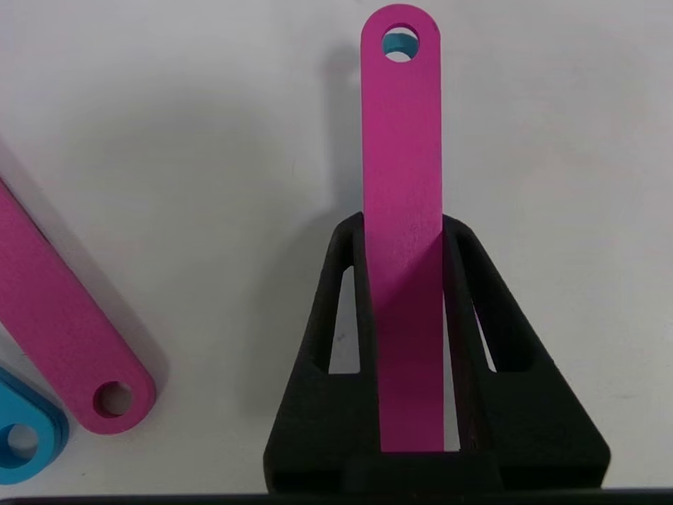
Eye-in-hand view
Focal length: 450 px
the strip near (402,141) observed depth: 11cm.
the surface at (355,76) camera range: 15cm.
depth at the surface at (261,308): 13cm.
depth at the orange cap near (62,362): Not in view.
